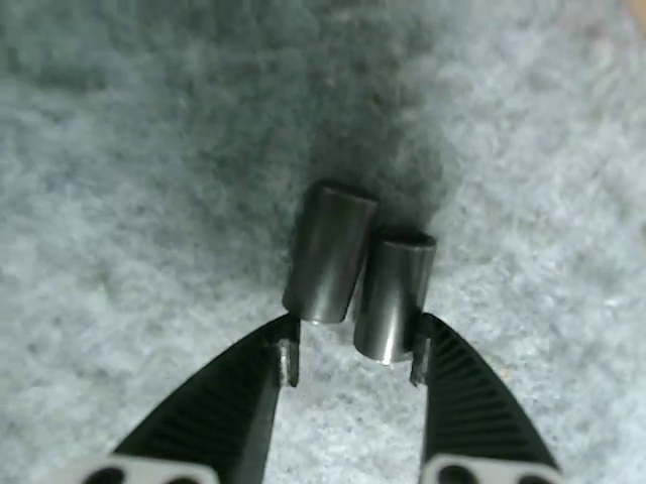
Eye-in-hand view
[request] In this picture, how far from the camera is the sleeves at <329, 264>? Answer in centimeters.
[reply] I'd estimate 10.9 cm.
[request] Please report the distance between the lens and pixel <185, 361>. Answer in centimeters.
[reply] That's 13.4 cm.
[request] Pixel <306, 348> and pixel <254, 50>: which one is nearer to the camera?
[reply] Pretty sure it's pixel <254, 50>.
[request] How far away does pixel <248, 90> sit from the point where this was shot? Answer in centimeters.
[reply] It's roughly 11.5 cm from the lens.
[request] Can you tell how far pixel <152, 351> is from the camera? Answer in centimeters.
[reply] 13.2 cm.
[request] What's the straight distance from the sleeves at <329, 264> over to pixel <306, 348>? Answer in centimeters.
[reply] Just about 3.9 cm.
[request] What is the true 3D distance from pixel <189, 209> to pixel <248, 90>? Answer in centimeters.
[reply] Best guess: 3.5 cm.
